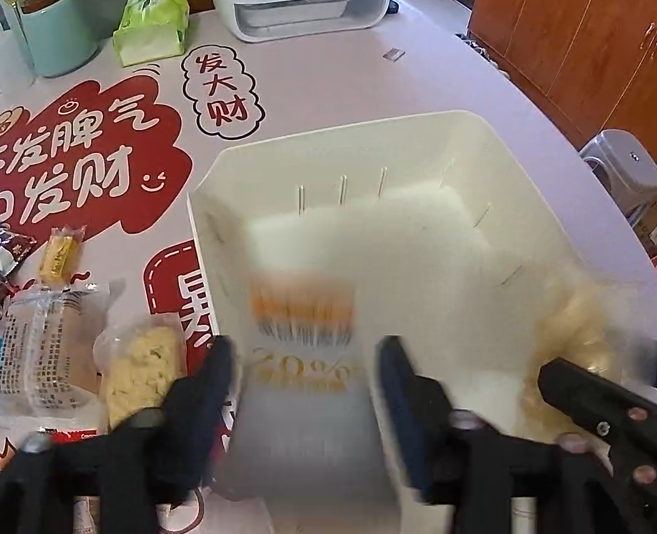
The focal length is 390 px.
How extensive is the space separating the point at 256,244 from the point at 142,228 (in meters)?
0.108

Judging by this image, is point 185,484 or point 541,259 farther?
point 541,259

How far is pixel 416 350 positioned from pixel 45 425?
0.281 metres

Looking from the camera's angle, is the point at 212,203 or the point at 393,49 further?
the point at 393,49

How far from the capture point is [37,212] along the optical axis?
0.312 metres

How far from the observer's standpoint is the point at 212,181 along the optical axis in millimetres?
262

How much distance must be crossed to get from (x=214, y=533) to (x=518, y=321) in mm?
285

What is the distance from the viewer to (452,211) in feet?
1.128

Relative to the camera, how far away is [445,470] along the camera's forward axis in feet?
0.218

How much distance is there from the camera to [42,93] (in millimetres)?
410

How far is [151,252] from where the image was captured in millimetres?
303

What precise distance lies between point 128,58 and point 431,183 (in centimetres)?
44.1

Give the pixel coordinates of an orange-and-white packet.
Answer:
(303,376)

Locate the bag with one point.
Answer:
(571, 333)

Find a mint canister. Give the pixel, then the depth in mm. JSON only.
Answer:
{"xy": [55, 33], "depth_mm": 371}

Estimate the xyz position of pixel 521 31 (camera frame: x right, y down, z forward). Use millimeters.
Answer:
(1025, -1186, 1521)

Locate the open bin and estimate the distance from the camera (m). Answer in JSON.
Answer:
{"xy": [428, 138], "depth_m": 0.302}

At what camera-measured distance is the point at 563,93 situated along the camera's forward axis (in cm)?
148.2

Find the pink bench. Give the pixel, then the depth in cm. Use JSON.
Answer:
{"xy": [335, 75], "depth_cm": 44.1}

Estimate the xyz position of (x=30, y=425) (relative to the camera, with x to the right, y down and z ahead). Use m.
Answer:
(-0.217, 0.122, 0.202)

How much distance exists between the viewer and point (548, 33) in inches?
54.46

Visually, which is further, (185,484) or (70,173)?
(70,173)

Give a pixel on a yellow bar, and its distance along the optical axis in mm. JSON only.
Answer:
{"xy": [59, 255], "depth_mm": 274}
